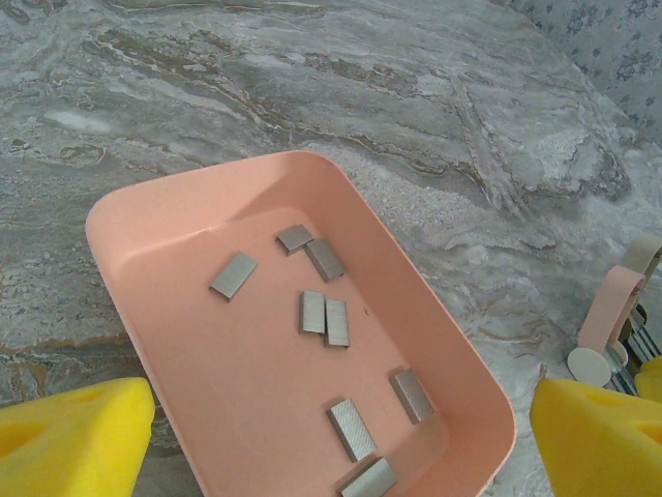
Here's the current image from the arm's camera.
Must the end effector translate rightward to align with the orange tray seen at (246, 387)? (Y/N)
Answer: N
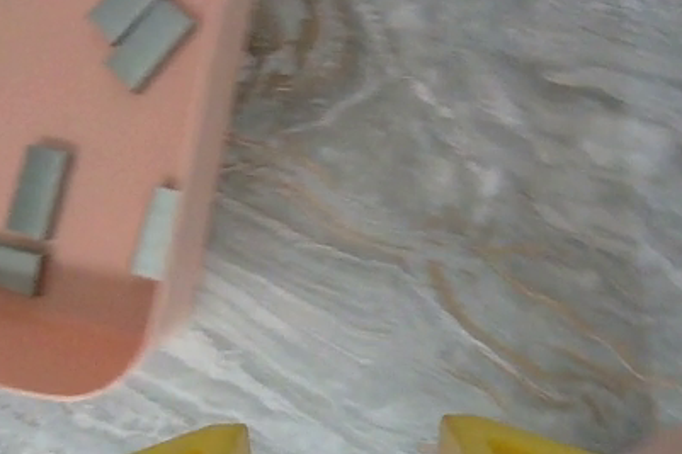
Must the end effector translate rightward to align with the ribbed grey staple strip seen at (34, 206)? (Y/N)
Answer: N
